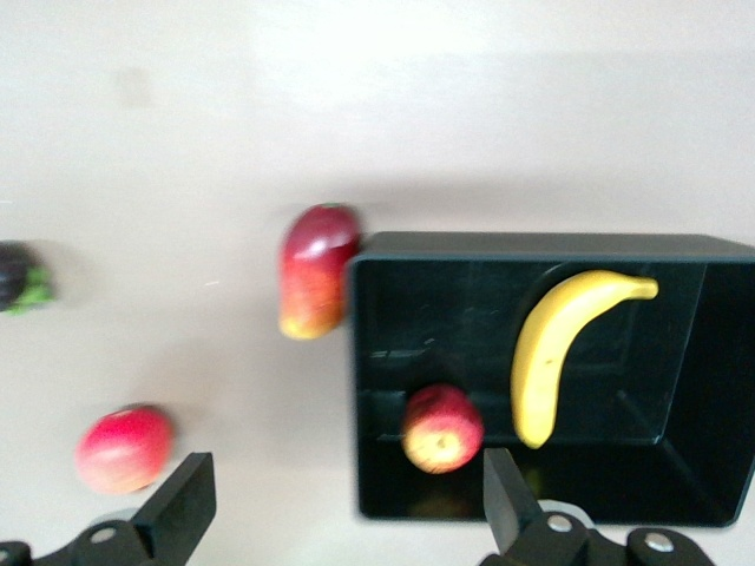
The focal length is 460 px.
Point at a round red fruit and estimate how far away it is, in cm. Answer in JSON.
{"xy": [124, 448], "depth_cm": 42.4}
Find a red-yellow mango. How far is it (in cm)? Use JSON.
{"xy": [315, 269], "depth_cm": 35.8}
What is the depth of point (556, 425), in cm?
46.7
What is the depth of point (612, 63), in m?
0.348
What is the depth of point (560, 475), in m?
0.432
